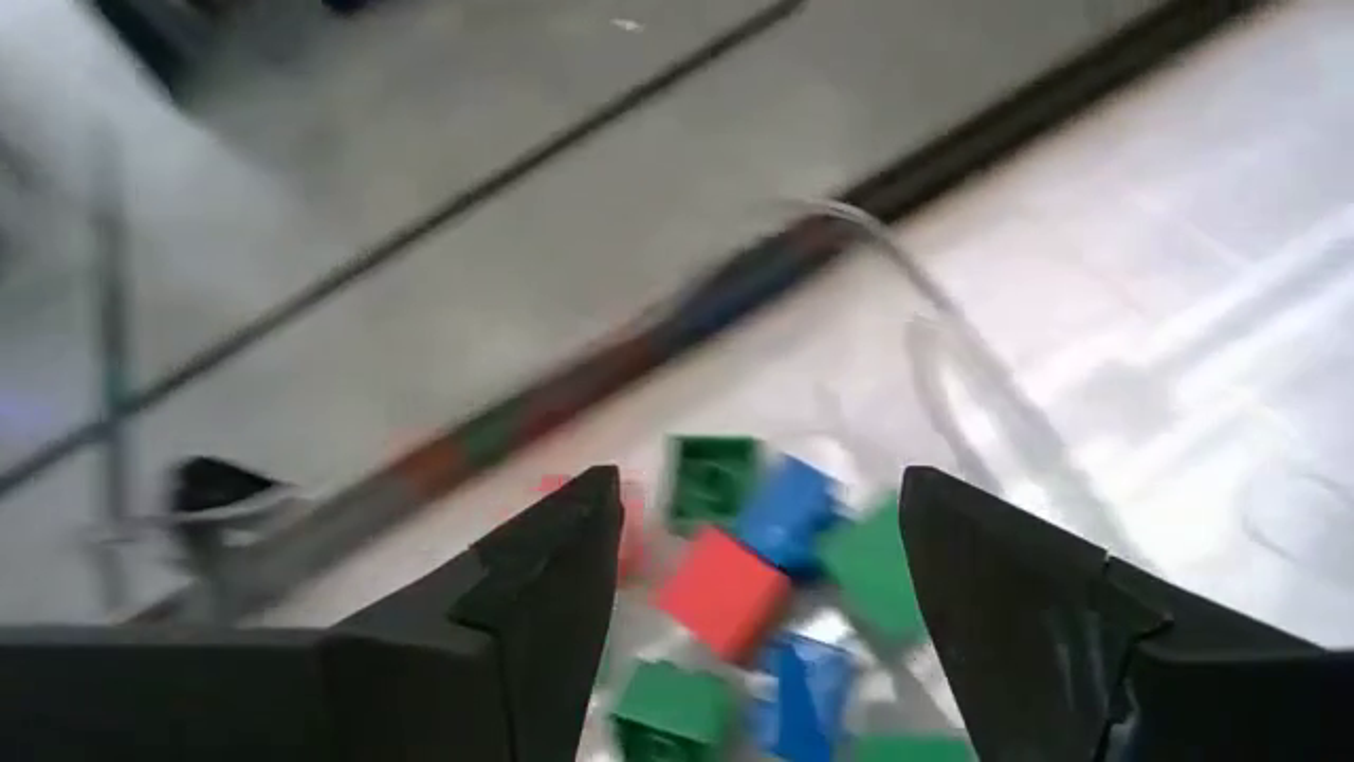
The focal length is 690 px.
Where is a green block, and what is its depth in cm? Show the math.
Position in the image: (673, 708)
Edges: (614, 712), (733, 712)
Apparent span = 733 − 614 = 119 px
Physical span ≈ 3.5 cm
Depth = focal length × physical span / apparent span = 690 × 3.5 / 119 = 20.3 cm
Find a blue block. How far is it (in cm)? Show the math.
Position in the image: (788, 515)
Edges: (768, 560), (821, 473)
Apparent span = √((821 − 768)² + (560 − 473)²) = 102 px
Physical span ≈ 3.2 cm
Depth = focal length × physical span / apparent span = 690 × 3.2 / 102 = 21.6 cm
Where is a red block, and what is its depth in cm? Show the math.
Position in the image: (722, 595)
Edges: (682, 568), (769, 627)
Apparent span = √((769 − 682)² + (627 − 568)²) = 105 px
Physical span ≈ 3.1 cm
Depth = focal length × physical span / apparent span = 690 × 3.1 / 105 = 20.4 cm
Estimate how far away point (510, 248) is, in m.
1.512
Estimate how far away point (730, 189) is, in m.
1.407
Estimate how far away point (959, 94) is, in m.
1.322
